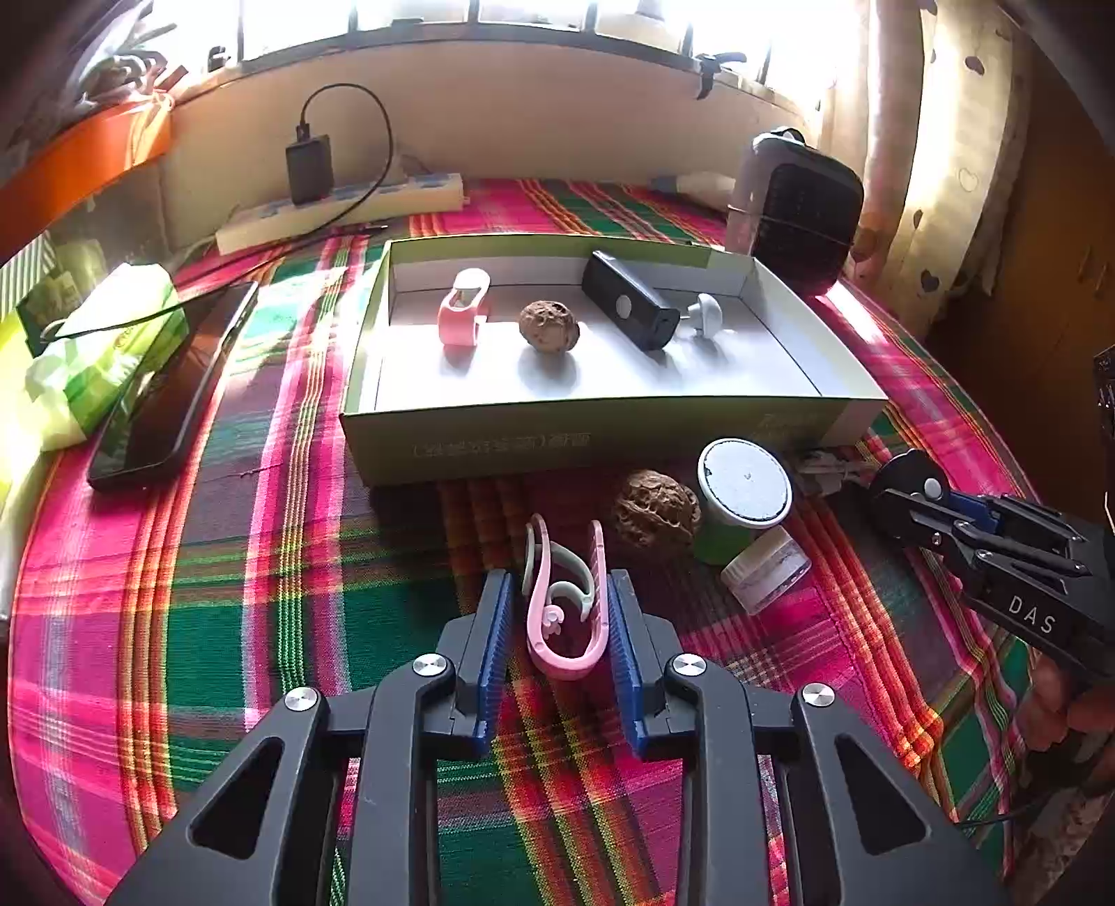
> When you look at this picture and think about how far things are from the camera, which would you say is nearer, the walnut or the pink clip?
the pink clip
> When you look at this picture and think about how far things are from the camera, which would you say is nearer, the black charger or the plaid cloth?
the plaid cloth
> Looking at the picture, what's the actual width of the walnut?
approximately 2.5 cm
